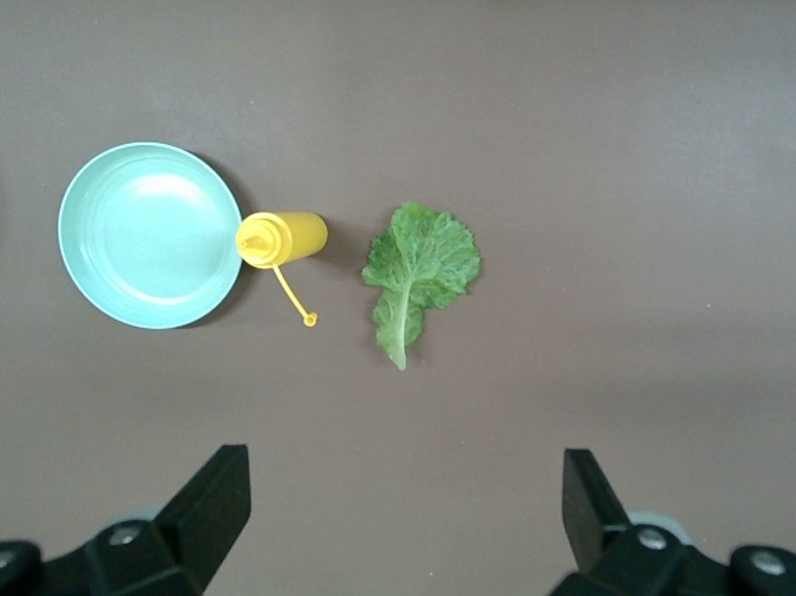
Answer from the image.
If a divider is placed between the green lettuce leaf and the yellow squeeze bottle at (281, 237), on which side of it in the image does the green lettuce leaf end up, right or left?
Right.
If a wiper moved rightward across the whole photo, which would it pass later, the yellow squeeze bottle at (281, 237) or the green lettuce leaf?
The green lettuce leaf.
